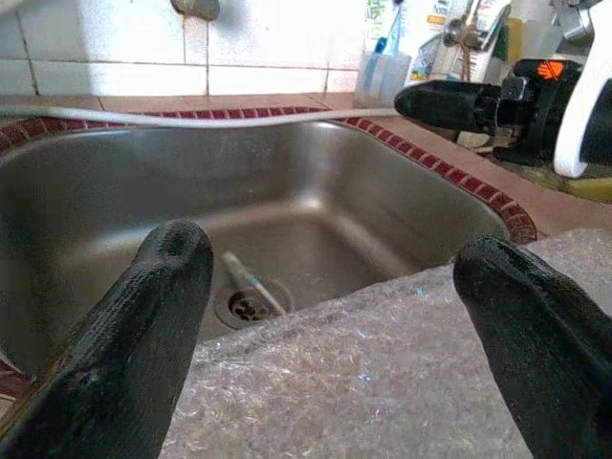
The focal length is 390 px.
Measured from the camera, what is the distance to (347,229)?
0.548 m

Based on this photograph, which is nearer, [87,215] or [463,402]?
[463,402]

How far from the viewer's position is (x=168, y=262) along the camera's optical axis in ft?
0.257

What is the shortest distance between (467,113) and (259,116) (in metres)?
0.300

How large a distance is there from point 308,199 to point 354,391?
43.2 centimetres

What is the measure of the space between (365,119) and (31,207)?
0.396 m

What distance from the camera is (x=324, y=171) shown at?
0.548 m

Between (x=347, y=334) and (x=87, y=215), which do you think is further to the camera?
(x=87, y=215)

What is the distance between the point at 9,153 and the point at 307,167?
13.13 inches

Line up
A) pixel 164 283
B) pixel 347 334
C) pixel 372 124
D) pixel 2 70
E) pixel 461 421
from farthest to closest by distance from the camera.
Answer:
pixel 372 124 → pixel 2 70 → pixel 347 334 → pixel 461 421 → pixel 164 283

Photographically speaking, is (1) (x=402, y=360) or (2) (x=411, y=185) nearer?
(1) (x=402, y=360)

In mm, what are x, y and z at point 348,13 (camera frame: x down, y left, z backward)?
(-315, -57, -569)

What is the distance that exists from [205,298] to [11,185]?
0.331 m

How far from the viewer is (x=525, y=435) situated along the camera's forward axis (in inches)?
2.98

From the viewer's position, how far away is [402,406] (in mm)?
147

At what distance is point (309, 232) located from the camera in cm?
55.4

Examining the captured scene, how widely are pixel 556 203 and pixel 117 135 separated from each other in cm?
45.0

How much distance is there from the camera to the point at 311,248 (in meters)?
0.529

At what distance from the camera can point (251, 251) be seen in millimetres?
504

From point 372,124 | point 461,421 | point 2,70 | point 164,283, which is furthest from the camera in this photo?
point 372,124

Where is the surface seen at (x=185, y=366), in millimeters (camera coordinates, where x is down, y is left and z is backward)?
(30, 27, -83)

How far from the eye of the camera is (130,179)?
17.02 inches

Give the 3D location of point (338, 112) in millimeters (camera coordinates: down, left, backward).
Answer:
(-154, -39, -516)
